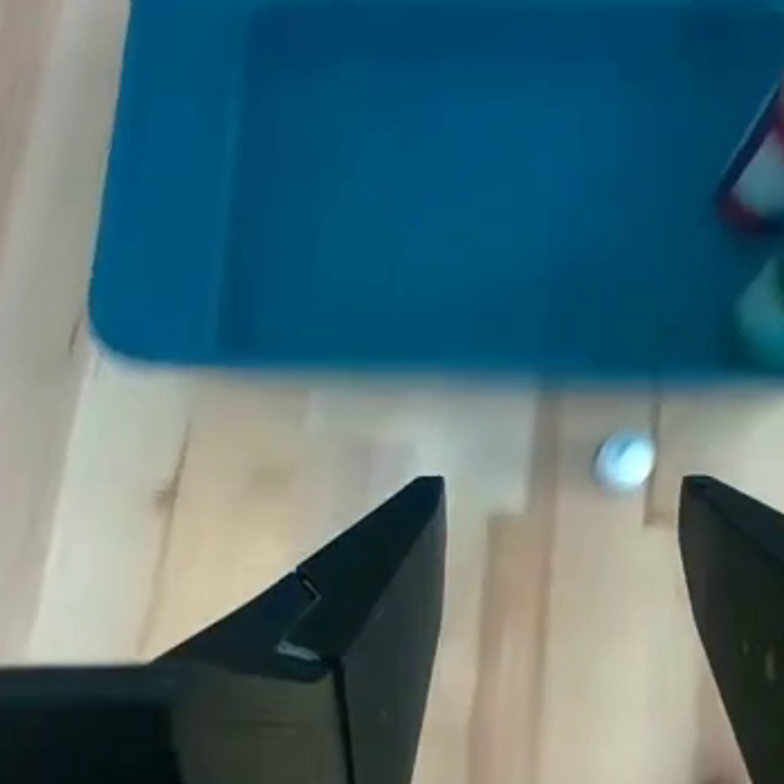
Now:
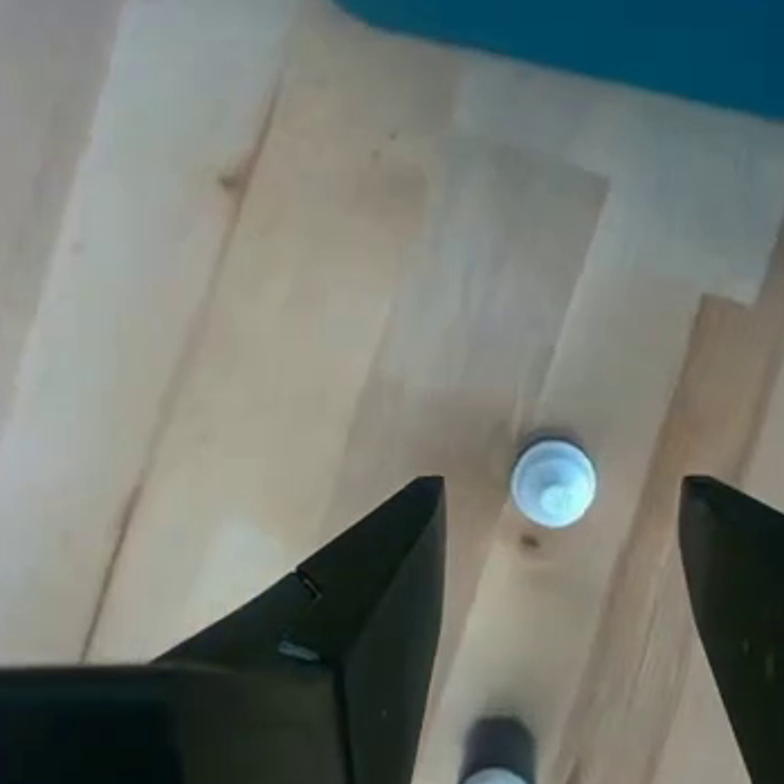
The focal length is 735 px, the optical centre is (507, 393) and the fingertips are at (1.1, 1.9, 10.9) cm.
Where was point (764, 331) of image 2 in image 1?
[535, 528]
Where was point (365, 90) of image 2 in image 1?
[246, 420]
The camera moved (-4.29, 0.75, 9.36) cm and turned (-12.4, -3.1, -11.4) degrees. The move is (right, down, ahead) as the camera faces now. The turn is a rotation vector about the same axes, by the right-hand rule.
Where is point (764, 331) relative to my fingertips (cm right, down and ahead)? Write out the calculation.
Same point in image 1: (535, 528)
Lens distortion: small
Corrected for the turn = (535, 528) rotated by (12.4, 3.1, 11.4) degrees = (563, 375)
Parallax in x = 563 − 764 = -201 px
Pixels from centre = 563 − 507 = 56 px
Depth = (focal length × move right − pixels from centre × move ahead) / parallax = (735 × (-4.29) − 56 × 9.36) / (-201) = (-3153.15 − 524.16) / (-201) = -3677.31 / (-201) = 18.3 cm
Right of the camera = (x − centre x) × depth / focal length = (764 − 507) × 18.3 / 735 = 6.4 cm
Down from the camera = (y − centre y) × depth / focal length = (331 − 393) × 18.3 / 735 = -1.5 cm
From the fingertips = (right, down, depth) − fingertips = (6.4, -1.5, 18.3) − (1.1, 1.9, 10.9) = (5.3, -3.4, 7.4) cm
Would the fingertips close on that exact spot? no
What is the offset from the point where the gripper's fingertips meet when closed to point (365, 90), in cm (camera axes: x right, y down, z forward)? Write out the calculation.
Same point in image 1: (246, 420)
Lens distortion: small
Corrected for the turn = (246, 420) rotated by (12.4, 3.1, 11.4) degrees = (300, 212)
Parallax in y = 212 − 90 = 122 px
Pixels from centre = 212 − 393 = -181 px
Depth = (focal length × move down − pixels from centre × move ahead) / parallax = (735 × 0.75 − (-181) × 9.36) / 122 = (551.25 − (-1694.16)) / 122 = 2245.41 / 122 = 18.4 cm
Right of the camera = (x − centre x) × depth / focal length = (365 − 507) × 18.4 / 735 = -3.6 cm
Down from the camera = (y − centre y) × depth / focal length = (90 − 393) × 18.4 / 735 = -7.6 cm
From the fingertips = (right, down, depth) − fingertips = (-3.6, -7.6, 18.4) − (1.1, 1.9, 10.9) = (-4.7, -9.5, 7.5) cm
Would the fingertips close on that exact spot? no
